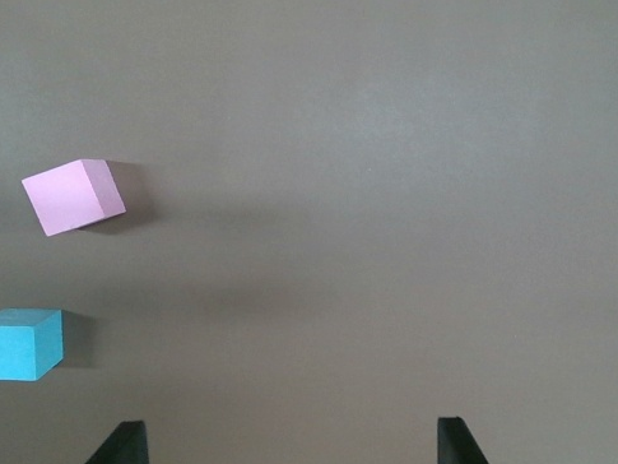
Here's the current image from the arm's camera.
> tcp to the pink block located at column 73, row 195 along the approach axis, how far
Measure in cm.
approximately 31.9 cm
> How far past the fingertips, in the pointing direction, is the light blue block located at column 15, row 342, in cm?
approximately 32.6 cm
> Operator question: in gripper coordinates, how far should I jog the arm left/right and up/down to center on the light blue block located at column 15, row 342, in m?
0.300 m to the left and 0.076 m down
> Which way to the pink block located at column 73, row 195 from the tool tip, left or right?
left
